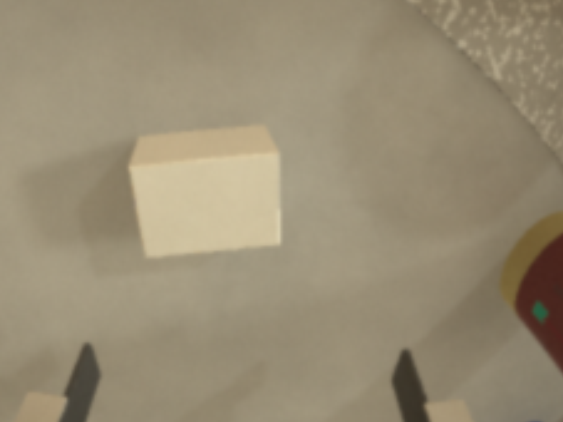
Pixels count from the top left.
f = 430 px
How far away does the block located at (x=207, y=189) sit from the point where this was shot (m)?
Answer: I'd estimate 0.119 m.
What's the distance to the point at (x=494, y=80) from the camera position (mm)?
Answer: Depth: 146 mm.
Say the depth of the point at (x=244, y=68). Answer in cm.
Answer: I'd say 13.1 cm.
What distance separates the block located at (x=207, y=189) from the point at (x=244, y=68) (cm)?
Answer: Best guess: 4.2 cm.
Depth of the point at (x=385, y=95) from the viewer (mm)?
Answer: Close to 144 mm.
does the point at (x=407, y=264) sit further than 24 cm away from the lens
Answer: no
